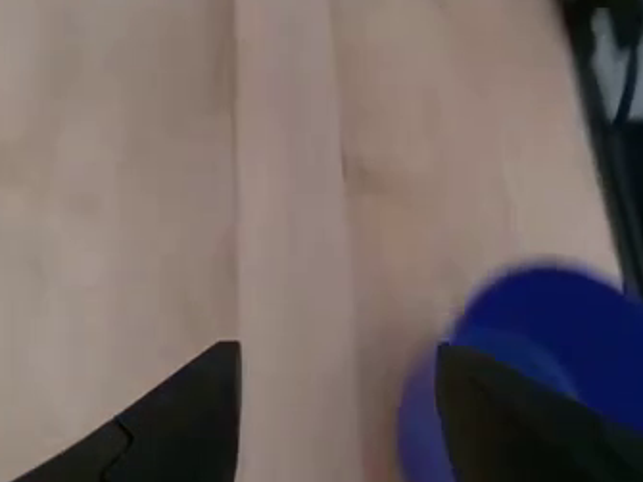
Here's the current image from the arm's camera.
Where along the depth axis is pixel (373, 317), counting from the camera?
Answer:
25.9 centimeters.
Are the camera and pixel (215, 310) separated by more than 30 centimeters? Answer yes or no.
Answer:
No.
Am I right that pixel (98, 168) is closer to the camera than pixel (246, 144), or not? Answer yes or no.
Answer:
Yes.
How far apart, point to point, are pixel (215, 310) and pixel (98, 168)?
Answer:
6.9 centimeters.
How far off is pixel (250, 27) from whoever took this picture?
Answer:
29.2 centimeters.
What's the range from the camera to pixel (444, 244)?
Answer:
29.4 centimeters.
